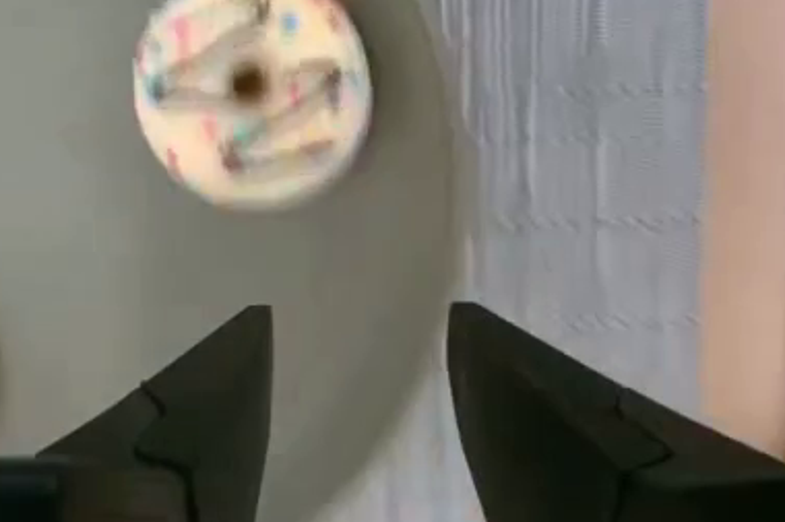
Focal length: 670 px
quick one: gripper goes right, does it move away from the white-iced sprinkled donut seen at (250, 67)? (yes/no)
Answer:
Yes.
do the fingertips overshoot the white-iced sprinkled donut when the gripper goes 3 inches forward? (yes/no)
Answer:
Yes.
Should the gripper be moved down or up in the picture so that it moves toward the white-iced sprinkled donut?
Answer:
Up.
